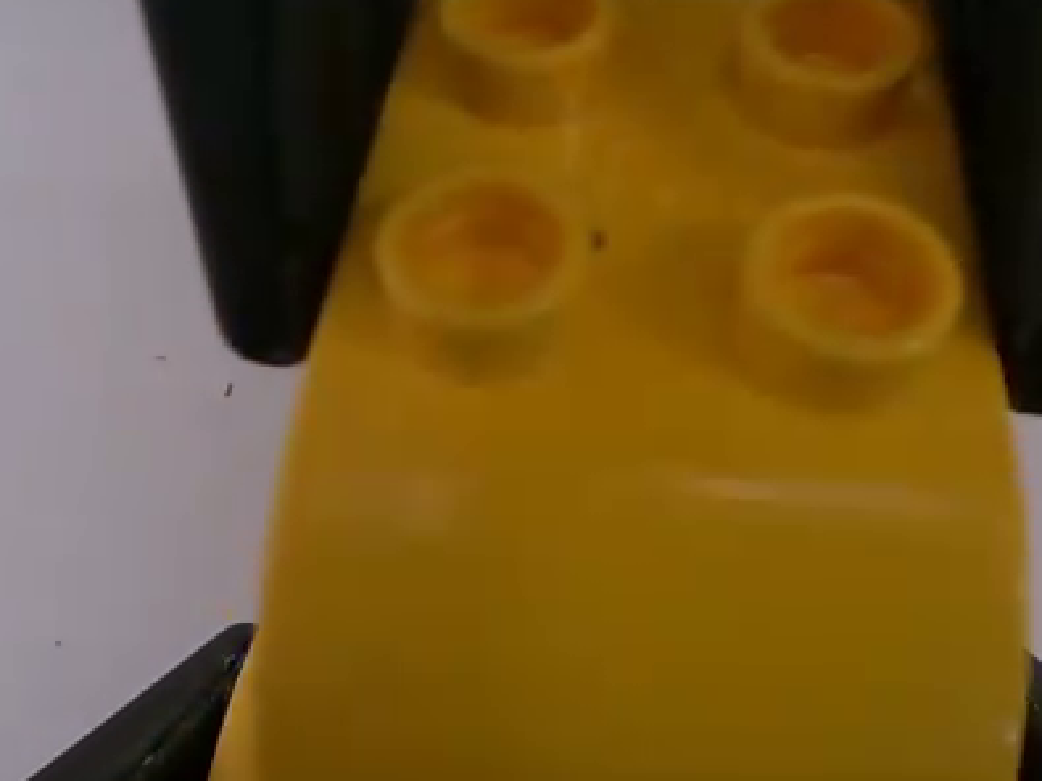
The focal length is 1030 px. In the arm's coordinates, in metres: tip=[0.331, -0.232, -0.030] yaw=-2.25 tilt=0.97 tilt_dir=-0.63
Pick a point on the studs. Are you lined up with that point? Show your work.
Studs: at (853, 283)
Where the gripper would land if lowered straight down: (597, 687)
Gap right in the image ≈ 0.017 m
Gap up in the image ≈ 0.010 m
Image right, in the arm's axes = (cos(yaw), sin(yaw)) = (cos(-2.25), sin(-2.25)) = (-0.628, -0.778)
Image up, in the arm's axes = (-sin(yaw), cos(yaw)) = (0.778, -0.628)
Move = gap right × image right + gap up × image up = 0.017 × (-0.628, -0.778) + 0.010 × (0.778, -0.628) = (-0.003, -0.020) m
Goal = tip + move = (0.331, -0.232) + (-0.003, -0.020) = (0.328, -0.252) m
Length of the move = √((-0.003)² + (-0.020)²) = 0.02022 m
Lined up (within 0.02 m)? 0.02022 ≥ 0.02, so no
